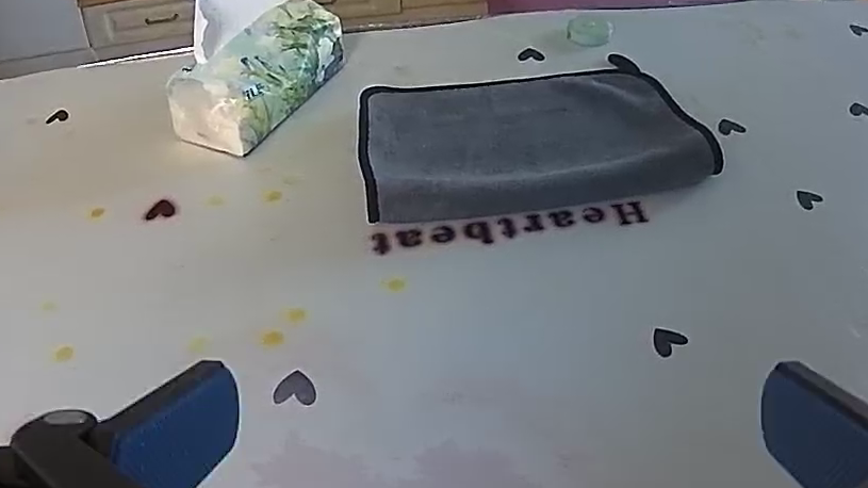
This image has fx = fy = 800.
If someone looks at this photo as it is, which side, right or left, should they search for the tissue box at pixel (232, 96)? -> left
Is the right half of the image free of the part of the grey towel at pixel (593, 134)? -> no
